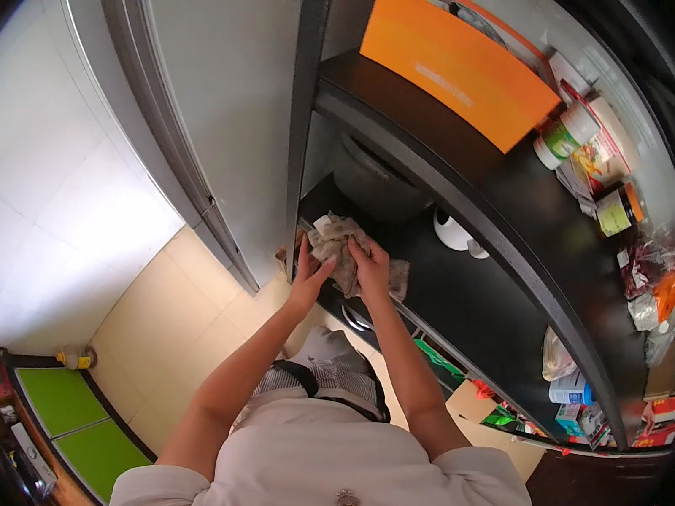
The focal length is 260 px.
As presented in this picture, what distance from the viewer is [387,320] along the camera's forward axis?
1.358 ft

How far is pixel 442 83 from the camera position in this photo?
0.248 metres

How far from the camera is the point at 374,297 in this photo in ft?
1.383

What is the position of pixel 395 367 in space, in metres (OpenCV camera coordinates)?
(0.098, 0.192, 0.400)

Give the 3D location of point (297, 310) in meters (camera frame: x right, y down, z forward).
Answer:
(-0.066, 0.095, 0.416)

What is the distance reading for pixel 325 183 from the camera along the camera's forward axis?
0.640 m

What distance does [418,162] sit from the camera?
27.0cm

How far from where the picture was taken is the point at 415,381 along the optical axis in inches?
14.60

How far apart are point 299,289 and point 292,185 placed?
21.1cm

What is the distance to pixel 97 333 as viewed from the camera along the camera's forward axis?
3.433ft

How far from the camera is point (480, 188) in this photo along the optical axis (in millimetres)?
307

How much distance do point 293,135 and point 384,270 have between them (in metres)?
0.260

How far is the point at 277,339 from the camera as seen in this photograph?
39.5 centimetres

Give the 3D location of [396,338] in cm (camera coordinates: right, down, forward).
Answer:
(9.7, 14.1, 40.4)
